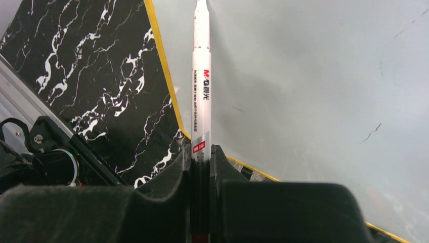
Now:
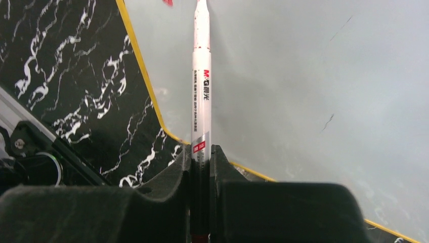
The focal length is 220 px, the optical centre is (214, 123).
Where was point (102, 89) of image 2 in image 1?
[120, 87]
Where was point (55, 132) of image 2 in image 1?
[73, 129]
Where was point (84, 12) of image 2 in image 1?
[105, 9]
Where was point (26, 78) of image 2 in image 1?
[46, 74]
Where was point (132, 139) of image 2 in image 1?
[149, 139]
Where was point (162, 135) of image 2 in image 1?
[180, 137]
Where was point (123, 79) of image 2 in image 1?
[142, 77]
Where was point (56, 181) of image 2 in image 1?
[72, 178]
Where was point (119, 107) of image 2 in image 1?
[136, 105]
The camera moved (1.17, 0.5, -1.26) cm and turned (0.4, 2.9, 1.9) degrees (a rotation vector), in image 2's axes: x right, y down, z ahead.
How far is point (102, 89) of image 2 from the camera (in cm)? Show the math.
In image 1: (120, 87)
Lens distortion: small
With the camera's turn undone = (120, 87) rotated by (-0.4, -2.9, -1.9) degrees = (105, 91)
Shift in x = 105 - 102 = 3 px, too small to triangulate
Estimated depth ≈ 33.9 cm
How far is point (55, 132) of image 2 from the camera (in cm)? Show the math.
In image 1: (73, 129)
Lens distortion: small
With the camera's turn undone = (73, 129) rotated by (-0.4, -2.9, -1.9) degrees = (57, 136)
Shift in y = 136 - 132 = 4 px, too small to triangulate
Estimated depth ≈ 36.2 cm
